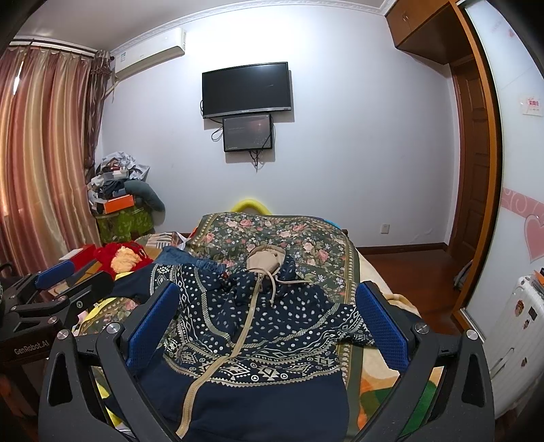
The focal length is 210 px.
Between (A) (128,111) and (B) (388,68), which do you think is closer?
(B) (388,68)

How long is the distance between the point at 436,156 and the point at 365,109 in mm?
882

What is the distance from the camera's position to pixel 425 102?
130.0cm

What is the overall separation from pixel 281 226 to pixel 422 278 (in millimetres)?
1346

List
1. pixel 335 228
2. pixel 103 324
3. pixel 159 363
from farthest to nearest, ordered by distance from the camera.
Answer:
pixel 335 228, pixel 103 324, pixel 159 363

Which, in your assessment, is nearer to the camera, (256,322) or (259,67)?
(256,322)

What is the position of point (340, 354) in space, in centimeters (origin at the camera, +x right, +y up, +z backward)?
(15.8, -27.1, -35.6)

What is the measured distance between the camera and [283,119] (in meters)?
1.55

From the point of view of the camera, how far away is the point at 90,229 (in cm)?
144.1

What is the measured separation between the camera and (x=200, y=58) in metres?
1.40

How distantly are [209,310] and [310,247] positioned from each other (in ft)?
1.57

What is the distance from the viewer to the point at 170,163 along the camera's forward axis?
1.76 meters

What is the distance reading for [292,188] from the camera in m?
1.73

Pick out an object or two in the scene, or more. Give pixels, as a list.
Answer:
- white suitcase (517,343)

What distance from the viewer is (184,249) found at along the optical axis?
2.844ft

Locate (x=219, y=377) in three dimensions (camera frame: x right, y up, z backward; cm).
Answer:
(-7.0, -23.4, -25.4)

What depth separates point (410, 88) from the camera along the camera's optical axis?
128.2cm

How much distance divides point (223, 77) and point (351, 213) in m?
1.61
